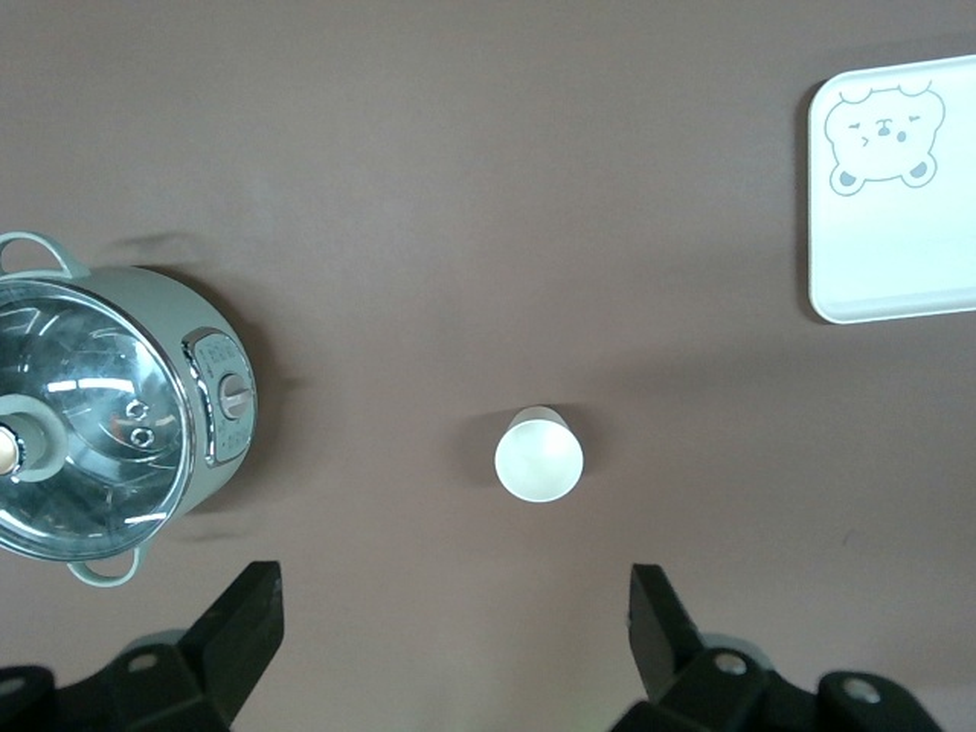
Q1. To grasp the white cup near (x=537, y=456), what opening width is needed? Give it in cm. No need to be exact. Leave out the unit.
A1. 8

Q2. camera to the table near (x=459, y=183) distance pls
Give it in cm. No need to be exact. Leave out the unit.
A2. 55

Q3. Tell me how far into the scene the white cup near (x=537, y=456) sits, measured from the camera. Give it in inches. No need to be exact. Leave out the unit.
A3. 20

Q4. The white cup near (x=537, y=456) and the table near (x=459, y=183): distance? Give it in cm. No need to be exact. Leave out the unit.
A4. 26

